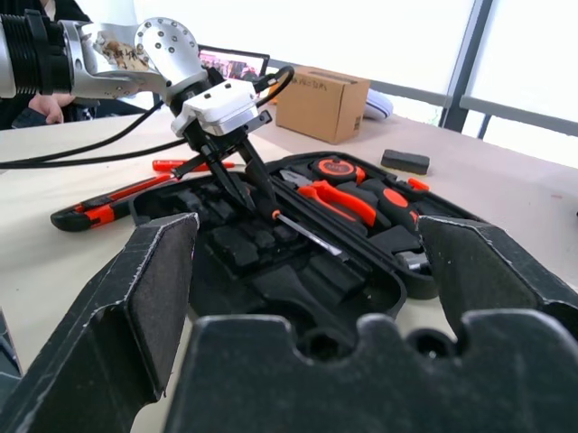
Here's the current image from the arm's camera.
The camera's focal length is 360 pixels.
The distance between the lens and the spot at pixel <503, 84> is 77.2 centimeters.
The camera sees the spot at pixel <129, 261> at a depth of 6.6 centimeters.
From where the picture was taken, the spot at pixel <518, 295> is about 6.2 centimeters away.
